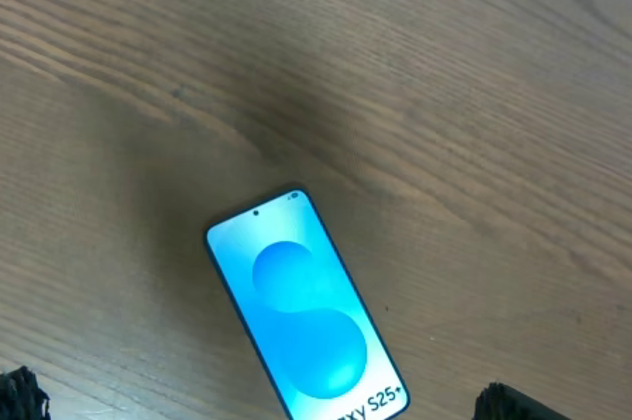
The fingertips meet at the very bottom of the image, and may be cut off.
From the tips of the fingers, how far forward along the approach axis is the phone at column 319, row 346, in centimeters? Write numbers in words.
Sixteen centimetres.

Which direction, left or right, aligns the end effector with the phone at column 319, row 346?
Right.

